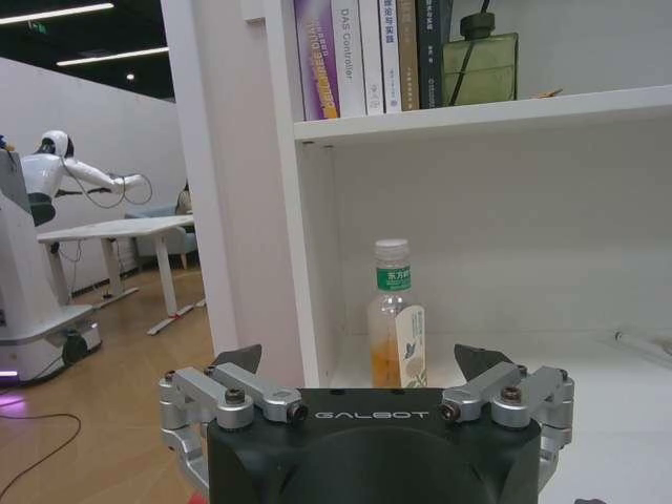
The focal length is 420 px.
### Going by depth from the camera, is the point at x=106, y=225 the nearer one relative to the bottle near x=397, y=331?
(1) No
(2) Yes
(1)

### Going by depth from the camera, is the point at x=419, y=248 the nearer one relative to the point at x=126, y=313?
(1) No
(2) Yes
(2)

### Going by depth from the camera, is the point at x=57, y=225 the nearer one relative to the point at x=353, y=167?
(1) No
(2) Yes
(1)

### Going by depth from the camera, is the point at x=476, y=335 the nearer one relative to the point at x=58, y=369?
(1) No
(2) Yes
(2)

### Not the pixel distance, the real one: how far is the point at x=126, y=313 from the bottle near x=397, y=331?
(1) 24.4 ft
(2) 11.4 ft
(2)

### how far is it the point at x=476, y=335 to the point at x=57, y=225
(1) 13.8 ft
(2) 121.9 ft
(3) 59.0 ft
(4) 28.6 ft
(1)

